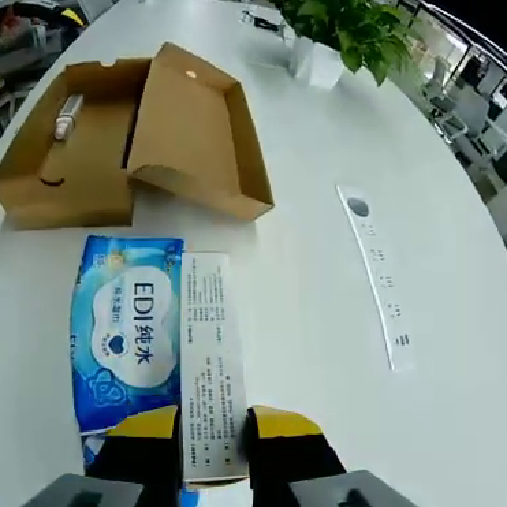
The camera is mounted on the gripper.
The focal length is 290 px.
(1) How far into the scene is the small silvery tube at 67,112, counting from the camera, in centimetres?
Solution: around 36.0cm
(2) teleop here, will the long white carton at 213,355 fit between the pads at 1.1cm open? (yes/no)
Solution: no
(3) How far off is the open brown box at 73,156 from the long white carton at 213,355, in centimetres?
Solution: around 38.2cm
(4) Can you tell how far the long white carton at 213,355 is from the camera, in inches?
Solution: around 4.8in
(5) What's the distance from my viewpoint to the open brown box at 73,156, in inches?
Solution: around 14.1in
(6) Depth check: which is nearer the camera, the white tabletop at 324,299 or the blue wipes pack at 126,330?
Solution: the blue wipes pack
